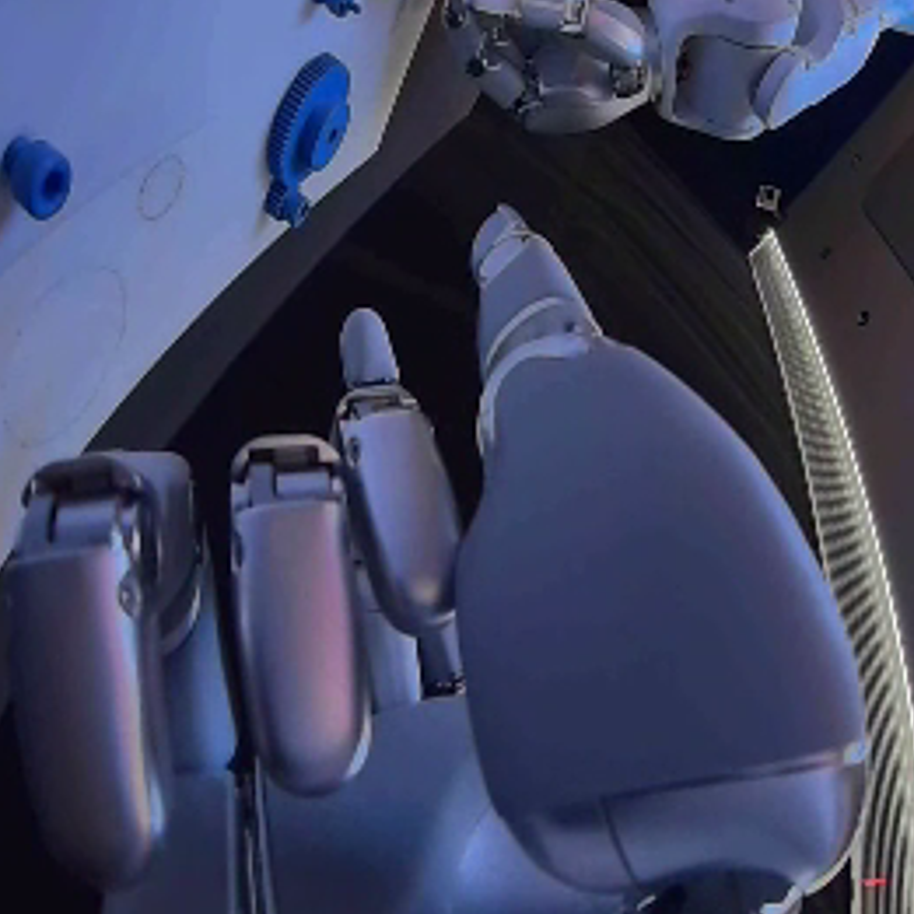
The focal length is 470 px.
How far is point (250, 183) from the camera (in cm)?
21.0
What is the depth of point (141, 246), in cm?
15.0
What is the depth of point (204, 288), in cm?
21.6
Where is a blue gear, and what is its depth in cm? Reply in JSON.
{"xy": [313, 117], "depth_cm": 21.1}
